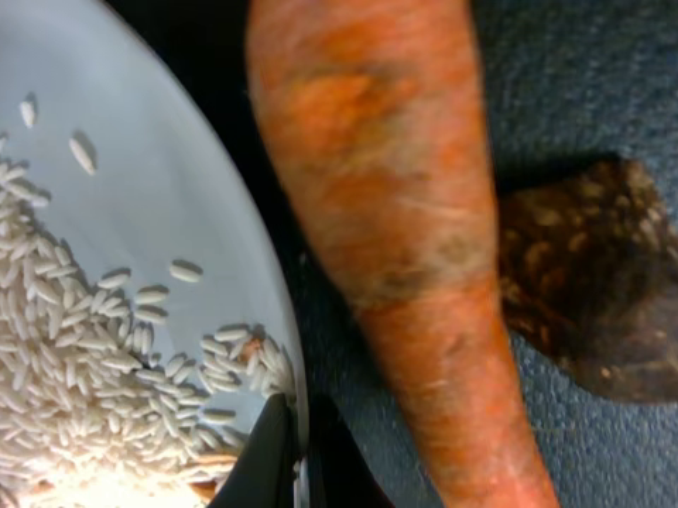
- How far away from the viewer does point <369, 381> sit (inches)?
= 3.9
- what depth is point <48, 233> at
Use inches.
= 3.4
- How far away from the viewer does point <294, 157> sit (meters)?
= 0.062
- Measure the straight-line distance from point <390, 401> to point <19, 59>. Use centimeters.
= 9.8
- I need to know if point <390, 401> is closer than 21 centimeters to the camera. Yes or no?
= Yes.
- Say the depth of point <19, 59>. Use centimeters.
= 7.7
